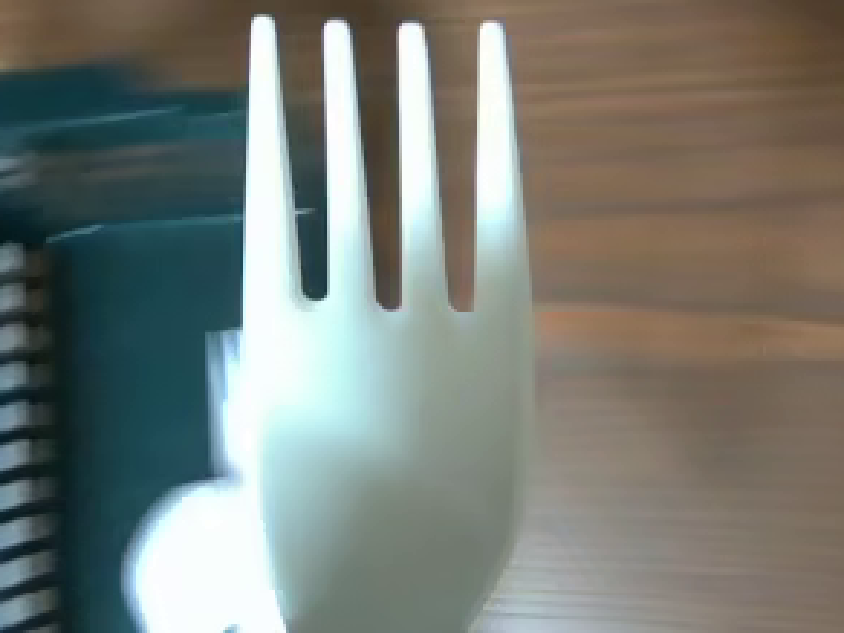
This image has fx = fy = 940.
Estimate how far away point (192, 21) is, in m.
0.31
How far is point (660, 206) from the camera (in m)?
0.28
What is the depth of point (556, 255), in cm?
28.5
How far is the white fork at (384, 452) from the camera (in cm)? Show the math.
True size ≈ 2.5 cm
Edges: (261, 452), (527, 452)
Size in pixels = 527 - 261 = 266 px
Depth = focal length * true size / size in pixels = 940 * 2.5 / 266 = 8.8 cm
